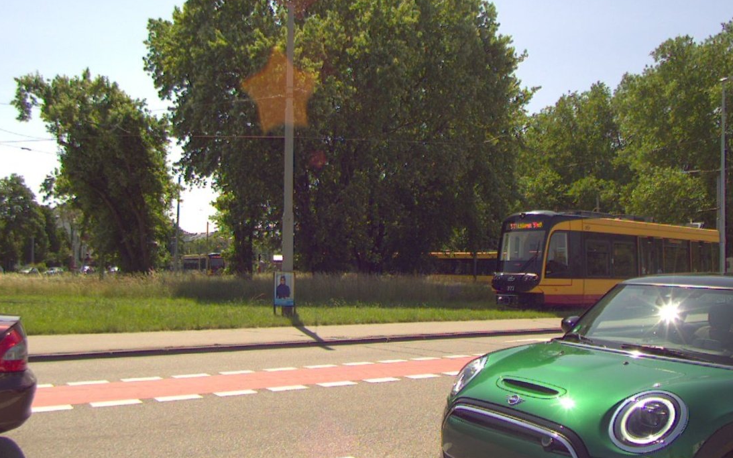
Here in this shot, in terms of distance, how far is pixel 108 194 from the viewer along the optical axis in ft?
132

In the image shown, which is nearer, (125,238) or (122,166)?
(122,166)

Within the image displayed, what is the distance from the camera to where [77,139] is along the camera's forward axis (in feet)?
127

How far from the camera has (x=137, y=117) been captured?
1430 inches

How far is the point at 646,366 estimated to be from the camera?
3585 millimetres

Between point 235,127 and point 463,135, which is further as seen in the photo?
point 463,135

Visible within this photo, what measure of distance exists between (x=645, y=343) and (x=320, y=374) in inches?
214

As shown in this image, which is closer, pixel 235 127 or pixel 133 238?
pixel 235 127

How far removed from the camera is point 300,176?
36.7 metres

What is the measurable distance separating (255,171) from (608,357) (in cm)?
3034

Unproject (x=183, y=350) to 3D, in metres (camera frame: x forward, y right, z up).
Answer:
(11.58, -3.28, -2.08)

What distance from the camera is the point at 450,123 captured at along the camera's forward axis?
122 ft

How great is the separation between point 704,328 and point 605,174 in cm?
7717

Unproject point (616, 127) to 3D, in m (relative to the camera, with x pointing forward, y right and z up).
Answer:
(82.35, 30.15, 11.79)

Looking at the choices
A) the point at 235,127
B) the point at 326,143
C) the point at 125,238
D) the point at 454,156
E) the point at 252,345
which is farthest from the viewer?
the point at 125,238

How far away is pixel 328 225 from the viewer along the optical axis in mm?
36281

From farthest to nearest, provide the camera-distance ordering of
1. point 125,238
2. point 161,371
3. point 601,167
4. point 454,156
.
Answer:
point 601,167
point 125,238
point 454,156
point 161,371

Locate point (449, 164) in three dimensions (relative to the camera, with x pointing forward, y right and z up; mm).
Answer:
(33023, 4051, 3022)

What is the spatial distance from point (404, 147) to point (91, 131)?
18683mm

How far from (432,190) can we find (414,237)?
399 cm

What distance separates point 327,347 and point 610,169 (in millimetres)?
72102

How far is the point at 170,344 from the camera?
39.8 feet

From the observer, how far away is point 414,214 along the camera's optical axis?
3850 centimetres
